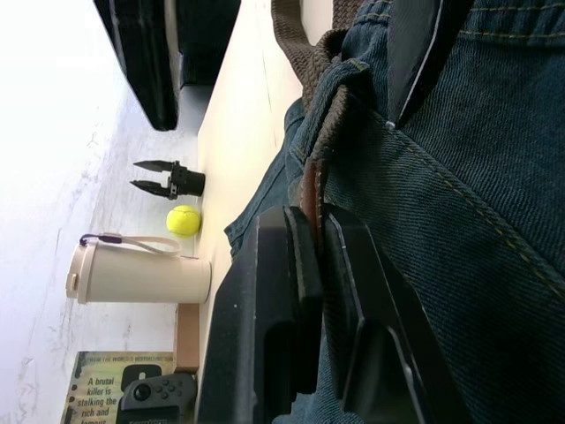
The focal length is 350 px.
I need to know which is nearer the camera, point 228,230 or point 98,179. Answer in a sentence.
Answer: Depth-wise, of point 228,230 and point 98,179, the nearer is point 228,230.
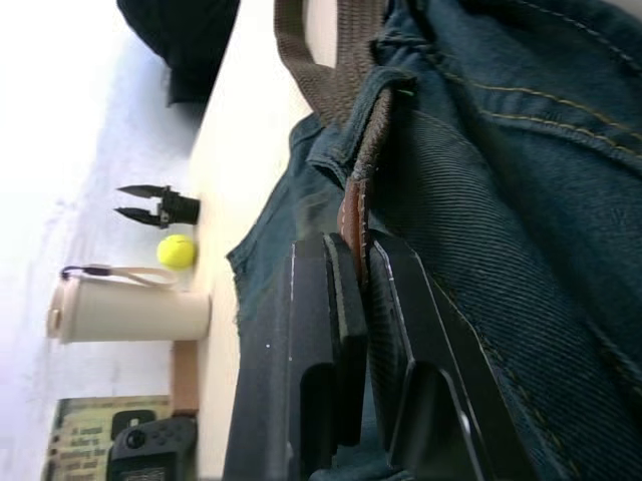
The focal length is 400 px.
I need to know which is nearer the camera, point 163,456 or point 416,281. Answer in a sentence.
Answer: Depth-wise, of point 163,456 and point 416,281, the nearer is point 416,281.
